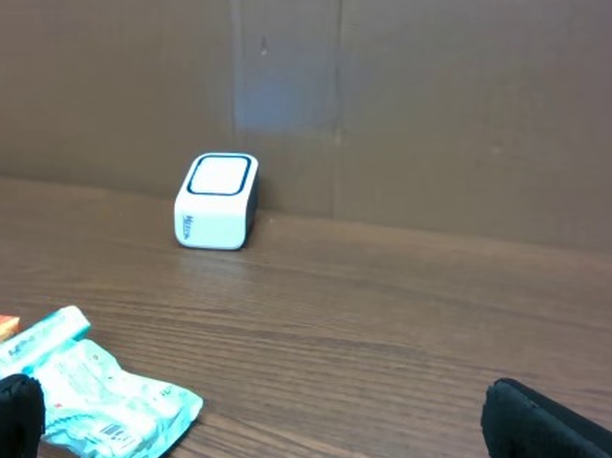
camera range to the spot at pixel (500, 436) ... 0.092 metres
relative depth the spot at pixel (486, 119) wrt the spot at pixel (296, 430) ... 0.238 metres
distance from camera to the spot at pixel (536, 441) ... 0.080 metres
camera range to the spot at pixel (433, 295) ... 0.481 metres
the spot at pixel (536, 441) to the spot at pixel (159, 119) straight line ... 0.693 metres
the spot at pixel (159, 119) camera range ... 0.688 metres
sensor-to-spot at pixel (412, 410) distance ... 0.339 metres
range the spot at pixel (486, 119) to the spot at pixel (433, 295) ... 0.224 metres
